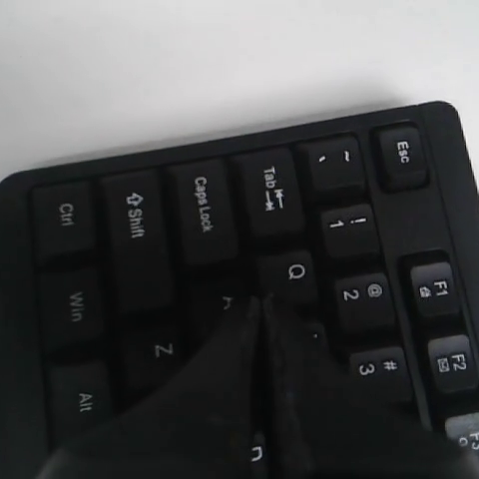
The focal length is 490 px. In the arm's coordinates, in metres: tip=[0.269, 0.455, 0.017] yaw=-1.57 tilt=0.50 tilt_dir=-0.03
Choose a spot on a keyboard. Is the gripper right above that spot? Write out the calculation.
Keyboard: pixel (349, 217)
Where the gripper would land: (255, 343)
Error right in the image ≈ 0.025 m
Error up in the image ≈ 0.037 m
Image right, in the arm's axes = (cos(yaw), sin(yaw)) = (cos(-1.57), sin(-1.57)) = (0.001, -1.000)
Image up, in the arm's axes = (-sin(yaw), cos(yaw)) = (1.000, 0.001)
Move = error right × image right + error up × image up = 0.025 × (0.001, -1.000) + 0.037 × (1.000, 0.001) = (0.037, -0.025) m
Target = tip + move = (0.269, 0.455) + (0.037, -0.025) = (0.306, 0.430) m
Distance to move = √(0.037² + (-0.025)²) = 0.045 m
Lined up (within 0.02 m)? 0.045 ≥ 0.02, so no
